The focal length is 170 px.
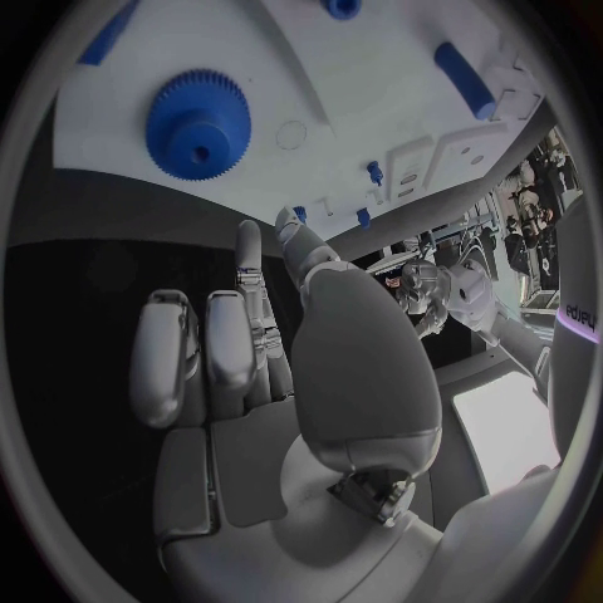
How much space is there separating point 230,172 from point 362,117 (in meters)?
0.108

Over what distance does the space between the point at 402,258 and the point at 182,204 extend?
1.706 metres

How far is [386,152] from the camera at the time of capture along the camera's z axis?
13.3 cm

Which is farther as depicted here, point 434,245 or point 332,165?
point 434,245

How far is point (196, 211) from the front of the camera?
0.480 feet

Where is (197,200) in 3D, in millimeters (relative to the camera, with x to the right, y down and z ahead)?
(-92, -75, 131)

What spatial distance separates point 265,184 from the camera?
5.67 inches

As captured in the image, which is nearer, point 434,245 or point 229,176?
point 229,176

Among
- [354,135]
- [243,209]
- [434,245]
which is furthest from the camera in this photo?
[434,245]

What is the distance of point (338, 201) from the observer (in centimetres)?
21.2

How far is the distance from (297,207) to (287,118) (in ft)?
0.358

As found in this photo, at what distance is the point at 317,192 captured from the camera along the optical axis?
0.596 ft

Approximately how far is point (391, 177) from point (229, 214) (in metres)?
0.195

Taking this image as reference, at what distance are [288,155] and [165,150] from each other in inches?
3.61

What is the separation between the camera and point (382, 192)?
0.210 m

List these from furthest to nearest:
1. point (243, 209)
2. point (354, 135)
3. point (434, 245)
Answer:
1. point (434, 245)
2. point (243, 209)
3. point (354, 135)

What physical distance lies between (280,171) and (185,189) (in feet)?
0.275

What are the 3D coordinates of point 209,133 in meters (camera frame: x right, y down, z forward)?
(-0.043, -0.066, 0.061)

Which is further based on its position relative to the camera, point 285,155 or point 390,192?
point 390,192

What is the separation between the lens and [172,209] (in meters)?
0.126

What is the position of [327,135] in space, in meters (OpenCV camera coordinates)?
(0.024, -0.103, 0.107)

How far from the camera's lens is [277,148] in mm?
109

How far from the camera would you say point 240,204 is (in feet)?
0.526
